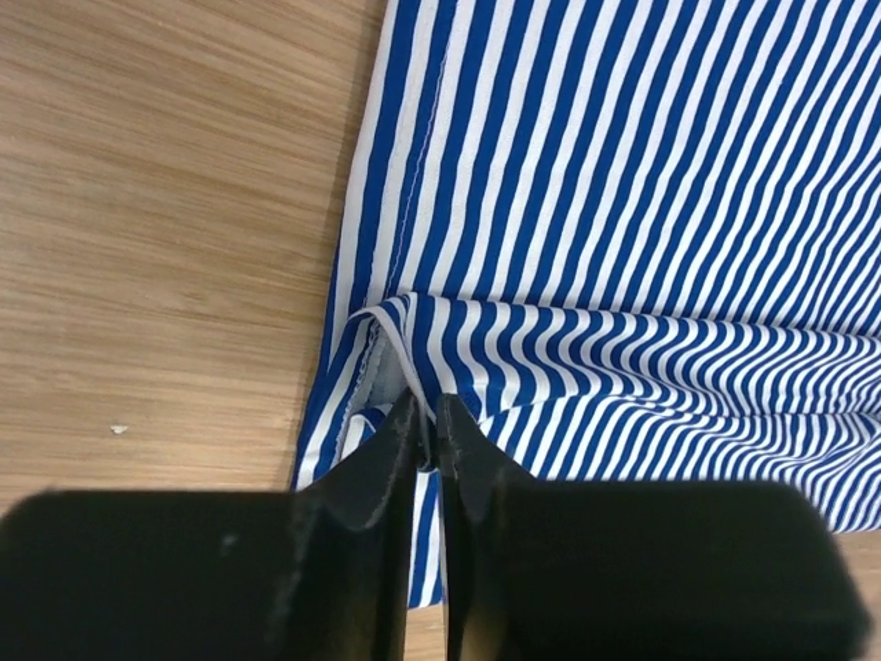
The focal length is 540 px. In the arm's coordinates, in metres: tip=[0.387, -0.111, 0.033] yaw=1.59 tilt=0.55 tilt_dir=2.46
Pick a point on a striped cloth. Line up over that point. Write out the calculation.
Striped cloth: at (610, 240)
Spot straight below the gripper: (419, 384)
Gap right in the image ~ 0.067 m
Gap up in the image ~ 0.034 m
Image right, in the arm's axes = (cos(yaw), sin(yaw)) = (cos(1.59), sin(1.59)) = (-0.019, 1.000)
Image up, in the arm's axes = (-sin(yaw), cos(yaw)) = (-1.000, -0.019)
Move = gap right * image right + gap up * image up = 0.067 * (-0.019, 1.000) + 0.034 * (-1.000, -0.019) = (-0.035, 0.066) m
Target = tip + move = (0.387, -0.111) + (-0.035, 0.066) = (0.352, -0.045) m
Length of the move = sqrt((-0.035)**2 + 0.066**2) = 0.075 m
Lined up before the move (within 0.02 m)? 0.075 >= 0.02, so no
